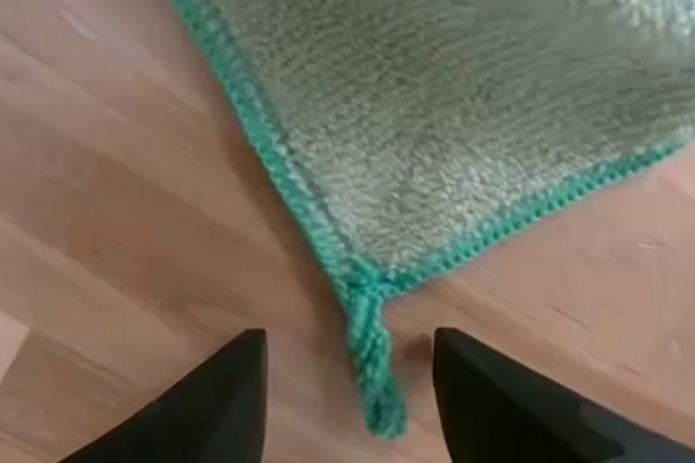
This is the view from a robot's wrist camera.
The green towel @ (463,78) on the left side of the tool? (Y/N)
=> N
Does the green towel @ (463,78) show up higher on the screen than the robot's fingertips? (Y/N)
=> Y
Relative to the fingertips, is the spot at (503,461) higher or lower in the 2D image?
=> lower
